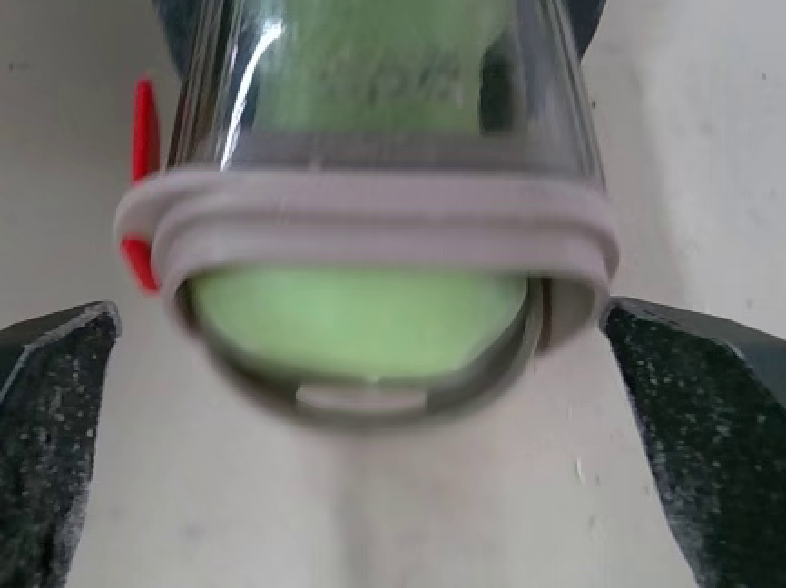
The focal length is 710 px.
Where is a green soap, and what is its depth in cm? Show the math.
Pixel: (369, 323)
Endpoints: (201, 320), (506, 327)
Apparent span = √((506 − 201)² + (327 − 320)²) = 305 px
Real span ≈ 4.1 cm
Depth = focal length × real span / apparent span = 710 × 4.1 / 305 = 9.5 cm
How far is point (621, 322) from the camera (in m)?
0.095
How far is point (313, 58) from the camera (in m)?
0.105
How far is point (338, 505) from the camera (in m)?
0.133
